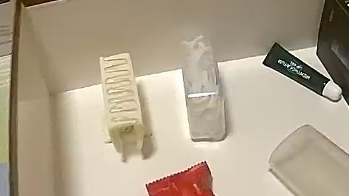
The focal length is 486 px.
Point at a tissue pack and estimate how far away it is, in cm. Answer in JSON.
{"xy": [202, 90], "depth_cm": 37.5}
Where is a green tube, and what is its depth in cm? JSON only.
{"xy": [303, 74], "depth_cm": 44.1}
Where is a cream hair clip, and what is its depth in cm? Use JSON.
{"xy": [124, 99], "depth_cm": 38.7}
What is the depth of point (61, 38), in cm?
40.8
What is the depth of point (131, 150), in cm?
41.1
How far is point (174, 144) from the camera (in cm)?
41.3
